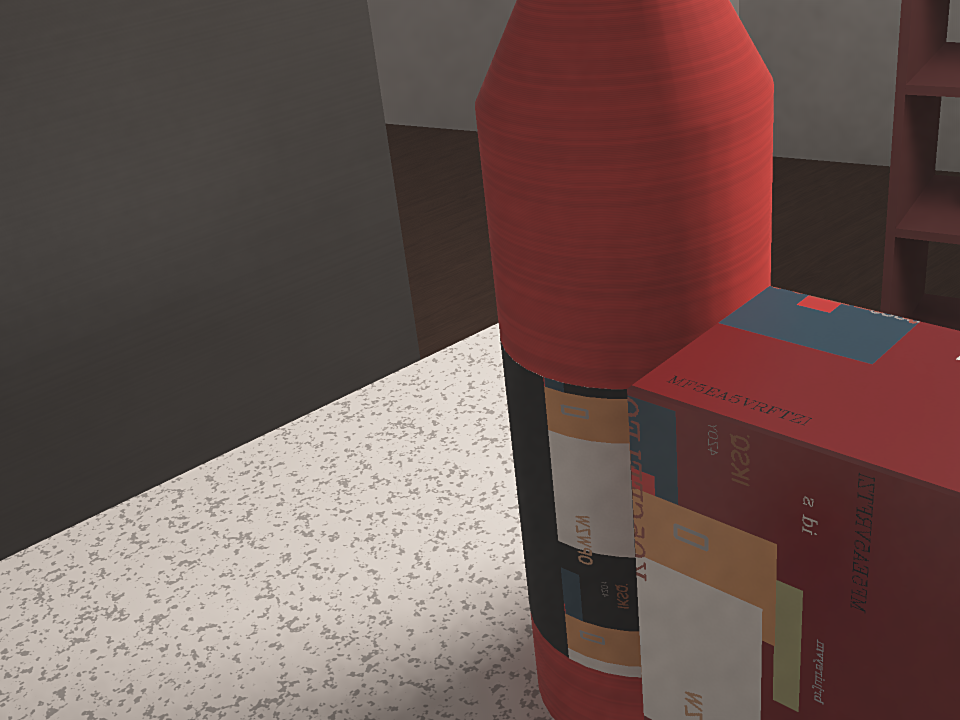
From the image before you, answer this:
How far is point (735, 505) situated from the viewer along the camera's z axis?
0.833ft

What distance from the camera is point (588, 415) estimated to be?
1.132 ft

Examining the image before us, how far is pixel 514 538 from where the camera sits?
53.2 centimetres

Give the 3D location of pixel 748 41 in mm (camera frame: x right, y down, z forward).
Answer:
(76, -90, 321)

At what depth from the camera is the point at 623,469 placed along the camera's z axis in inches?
13.82

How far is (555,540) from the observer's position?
380mm

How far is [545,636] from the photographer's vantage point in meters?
0.412

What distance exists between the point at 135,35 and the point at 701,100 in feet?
1.615

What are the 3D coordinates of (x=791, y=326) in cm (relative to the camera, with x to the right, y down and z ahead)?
(7.6, -0.8, 27.8)

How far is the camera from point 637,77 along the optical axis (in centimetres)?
29.9

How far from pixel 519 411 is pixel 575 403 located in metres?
0.029

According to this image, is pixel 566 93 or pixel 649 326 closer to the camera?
pixel 566 93

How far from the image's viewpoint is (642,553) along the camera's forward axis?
283mm

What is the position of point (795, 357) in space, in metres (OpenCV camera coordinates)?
(0.074, -0.001, 0.265)

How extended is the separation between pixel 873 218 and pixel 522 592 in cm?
294.3

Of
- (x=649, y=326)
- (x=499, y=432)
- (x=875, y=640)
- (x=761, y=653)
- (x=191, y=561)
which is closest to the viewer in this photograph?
(x=875, y=640)

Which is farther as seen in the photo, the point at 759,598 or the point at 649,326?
the point at 649,326

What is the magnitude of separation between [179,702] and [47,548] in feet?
0.483

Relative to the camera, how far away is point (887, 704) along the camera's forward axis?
248 mm

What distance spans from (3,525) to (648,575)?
22.58 inches

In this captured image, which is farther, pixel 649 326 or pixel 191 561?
pixel 191 561

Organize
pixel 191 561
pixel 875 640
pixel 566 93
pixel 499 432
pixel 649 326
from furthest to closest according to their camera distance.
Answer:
pixel 499 432
pixel 191 561
pixel 649 326
pixel 566 93
pixel 875 640

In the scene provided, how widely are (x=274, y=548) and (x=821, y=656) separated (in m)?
0.340
